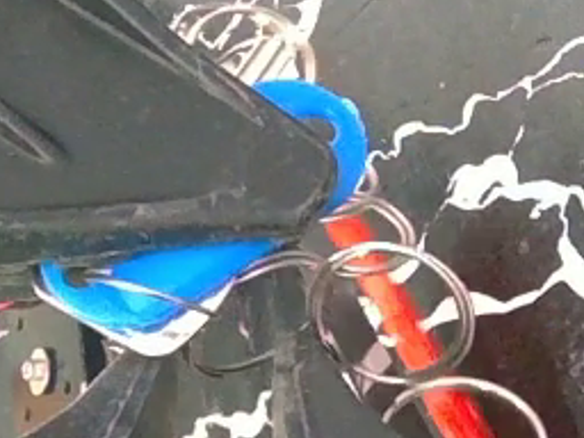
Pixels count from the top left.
Q1. Estimate depth: pixel [211, 206].
A1. ~12.3 cm.

Q2. camera to pixel [78, 179] distance pls
A2. ~12.2 cm.

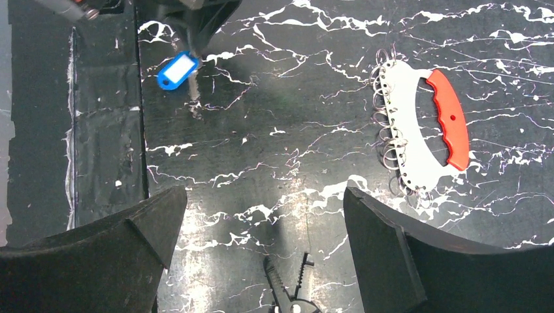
Q3. Estimate depth: pixel [250, 186].
A3. ~28.0 cm.

Q4. camera to pixel [505, 175] distance pls
A4. ~30.9 cm.

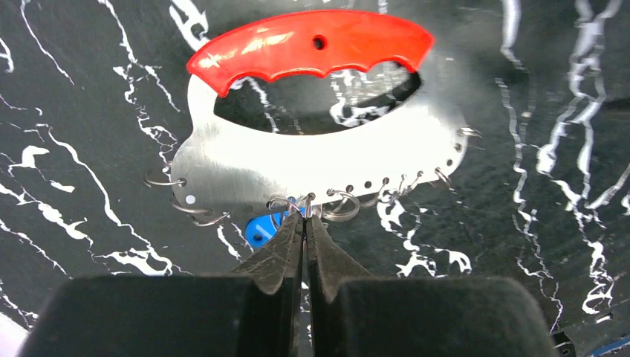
Q5. Estimate depth: pixel [368, 172].
A5. ~19.2 cm.

Q6. camera to pixel [545, 81] distance pls
A6. ~18.2 cm.

